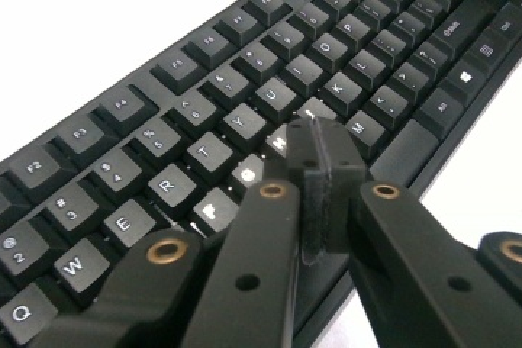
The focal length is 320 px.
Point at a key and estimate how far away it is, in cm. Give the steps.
Location: (28, 247)
Edges: (9, 229), (45, 269)
Span in the image = √((45 − 9)² + (269 − 229)²) = 54 px
Real span ≈ 1.8 cm
Depth = focal length × real span ÷ span in the image = 320 × 1.8 ÷ 54 = 10.7 cm
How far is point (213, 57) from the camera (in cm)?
13.9
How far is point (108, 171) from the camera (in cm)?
11.4
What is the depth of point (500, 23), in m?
0.17
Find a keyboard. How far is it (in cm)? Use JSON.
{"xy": [137, 112], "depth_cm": 12.5}
